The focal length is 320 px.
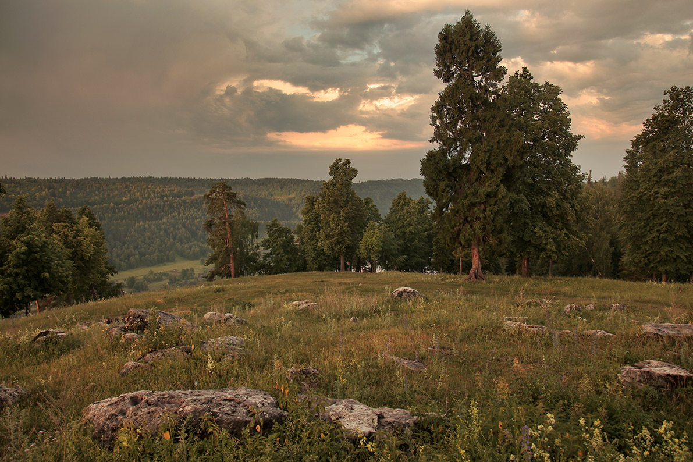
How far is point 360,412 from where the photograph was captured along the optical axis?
13.7ft

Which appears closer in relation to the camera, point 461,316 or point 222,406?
point 222,406

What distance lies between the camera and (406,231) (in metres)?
52.1

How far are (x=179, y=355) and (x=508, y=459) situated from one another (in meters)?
6.05

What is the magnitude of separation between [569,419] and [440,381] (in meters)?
2.06

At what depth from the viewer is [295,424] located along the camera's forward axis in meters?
3.90

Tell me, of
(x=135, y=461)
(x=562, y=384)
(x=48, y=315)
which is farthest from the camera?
(x=48, y=315)

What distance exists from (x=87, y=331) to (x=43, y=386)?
4.88m

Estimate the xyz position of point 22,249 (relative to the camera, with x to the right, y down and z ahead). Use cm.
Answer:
(-2480, 145, 2489)

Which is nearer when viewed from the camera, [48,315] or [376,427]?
[376,427]

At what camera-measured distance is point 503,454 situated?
3.21 metres

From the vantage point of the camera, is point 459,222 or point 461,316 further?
point 459,222

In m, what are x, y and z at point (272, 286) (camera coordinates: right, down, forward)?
(-5.65, 4.22, 24.64)

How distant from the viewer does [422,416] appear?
164 inches

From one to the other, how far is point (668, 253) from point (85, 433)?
1343 inches

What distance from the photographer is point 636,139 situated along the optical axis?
26359 millimetres

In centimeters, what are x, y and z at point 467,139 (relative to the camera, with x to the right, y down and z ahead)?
(793, -601, 2128)

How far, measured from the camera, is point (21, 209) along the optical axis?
29078 mm

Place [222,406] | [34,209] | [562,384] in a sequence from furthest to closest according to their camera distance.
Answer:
[34,209] → [562,384] → [222,406]

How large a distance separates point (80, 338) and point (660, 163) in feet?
114

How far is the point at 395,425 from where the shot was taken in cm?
397

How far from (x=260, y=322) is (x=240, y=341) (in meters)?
3.13

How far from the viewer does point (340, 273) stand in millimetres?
36500
